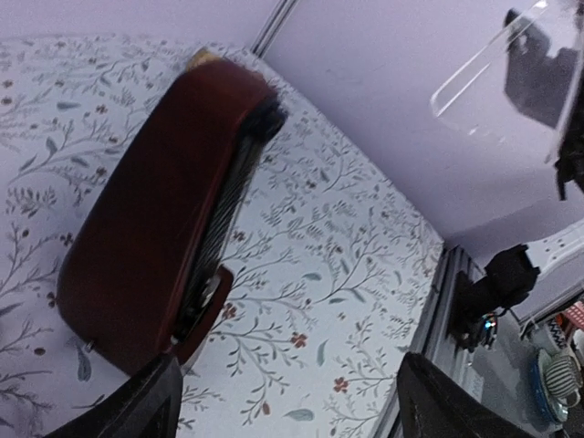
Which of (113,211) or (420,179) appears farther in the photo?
(420,179)

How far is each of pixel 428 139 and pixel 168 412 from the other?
70.5 cm

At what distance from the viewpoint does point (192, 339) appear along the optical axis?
0.544 feet

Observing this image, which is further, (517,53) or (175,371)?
(517,53)

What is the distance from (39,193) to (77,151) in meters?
0.070

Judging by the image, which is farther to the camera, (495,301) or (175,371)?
(495,301)

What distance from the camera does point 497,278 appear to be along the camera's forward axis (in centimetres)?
41.9

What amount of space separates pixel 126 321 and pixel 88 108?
0.982 feet

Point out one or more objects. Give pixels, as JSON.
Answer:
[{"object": "clear cover", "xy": [497, 82]}]

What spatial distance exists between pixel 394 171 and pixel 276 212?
43.7 centimetres

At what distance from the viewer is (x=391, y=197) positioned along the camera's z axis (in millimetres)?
605

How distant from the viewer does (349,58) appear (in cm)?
67.7

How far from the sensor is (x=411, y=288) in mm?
441

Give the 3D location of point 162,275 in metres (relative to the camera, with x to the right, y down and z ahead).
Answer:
(-0.052, 0.025, 0.120)

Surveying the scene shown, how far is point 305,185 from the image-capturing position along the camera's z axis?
1.501ft

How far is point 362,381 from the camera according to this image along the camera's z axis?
28.4 cm

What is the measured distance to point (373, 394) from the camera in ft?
0.917

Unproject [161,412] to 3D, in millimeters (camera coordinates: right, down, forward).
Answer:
(-40, 62, 79)
